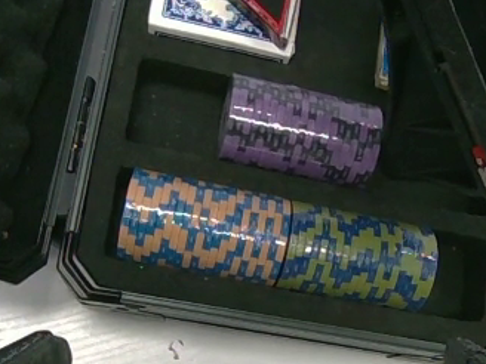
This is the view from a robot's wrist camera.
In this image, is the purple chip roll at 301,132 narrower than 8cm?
Yes
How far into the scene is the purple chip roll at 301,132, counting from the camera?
About 27cm
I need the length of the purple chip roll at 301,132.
About 7cm
